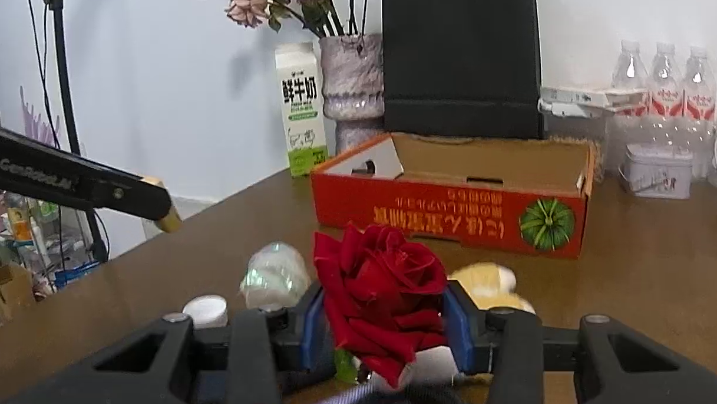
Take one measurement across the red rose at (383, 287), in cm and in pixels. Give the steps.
Real size ~ 4.7 cm
Edge pixels: (370, 225), (402, 369)
Apparent size = sqrt((402 - 370)**2 + (369 - 225)**2) = 148 px
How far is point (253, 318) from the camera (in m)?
0.09
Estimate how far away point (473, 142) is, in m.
0.68
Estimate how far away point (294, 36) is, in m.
0.90
